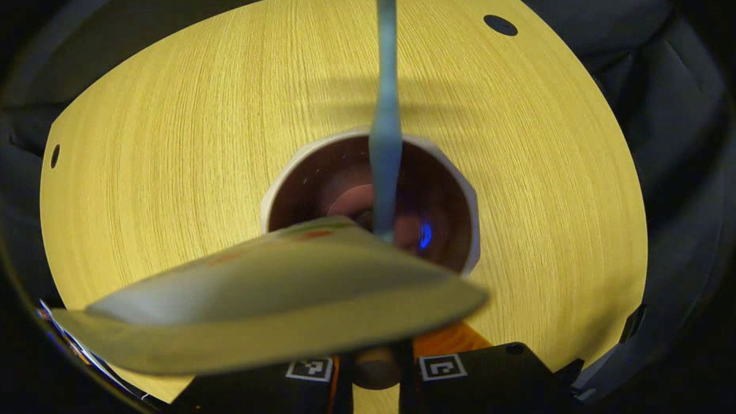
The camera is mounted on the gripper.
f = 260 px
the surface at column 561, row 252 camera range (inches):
9
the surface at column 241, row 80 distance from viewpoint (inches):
9
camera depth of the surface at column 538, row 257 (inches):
9
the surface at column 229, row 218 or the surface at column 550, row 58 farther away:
surface at column 550, row 58
